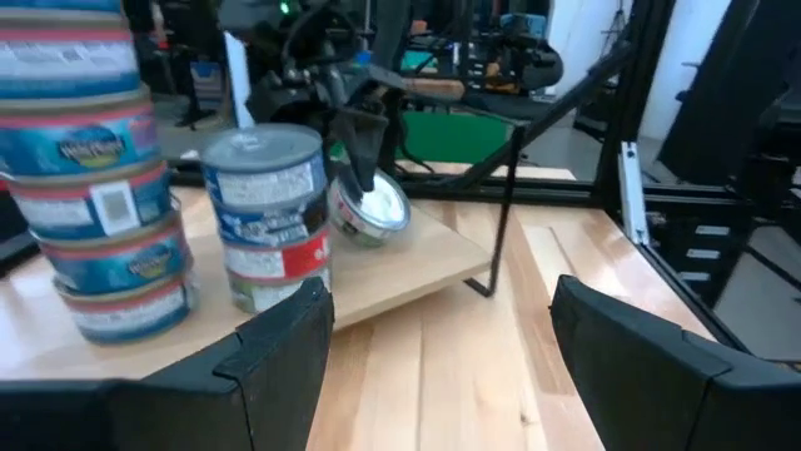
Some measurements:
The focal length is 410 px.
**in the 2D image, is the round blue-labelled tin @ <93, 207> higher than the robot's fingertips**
yes

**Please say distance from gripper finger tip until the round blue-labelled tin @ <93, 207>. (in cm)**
22.3

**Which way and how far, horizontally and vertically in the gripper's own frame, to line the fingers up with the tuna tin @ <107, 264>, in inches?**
left by 7.6, then down by 1.9

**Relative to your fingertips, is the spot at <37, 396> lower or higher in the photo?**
lower

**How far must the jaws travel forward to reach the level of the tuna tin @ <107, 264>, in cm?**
12.6

